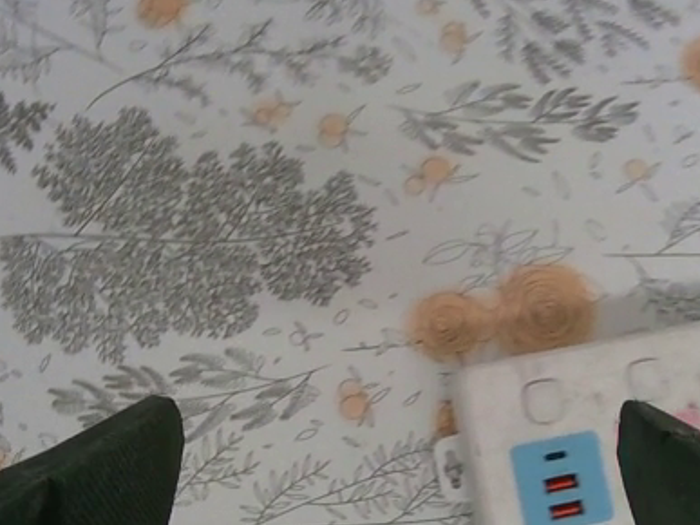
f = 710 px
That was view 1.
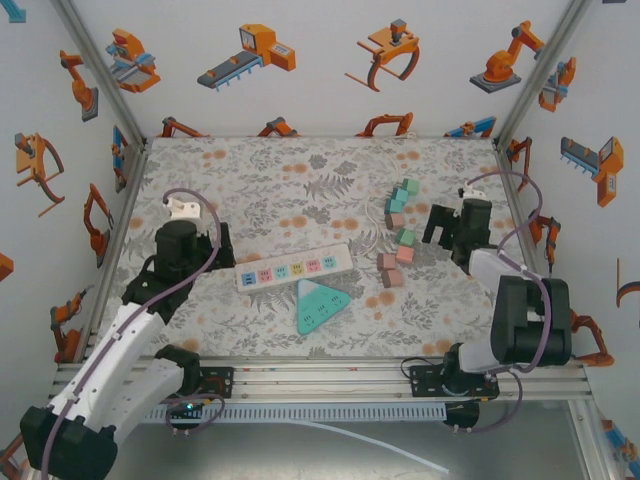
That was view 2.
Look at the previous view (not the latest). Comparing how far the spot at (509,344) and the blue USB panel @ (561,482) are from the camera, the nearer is the blue USB panel @ (561,482).
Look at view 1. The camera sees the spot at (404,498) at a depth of 282mm.
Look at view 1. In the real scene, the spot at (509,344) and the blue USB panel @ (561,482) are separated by 63mm, point to point.
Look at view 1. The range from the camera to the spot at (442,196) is 309mm.
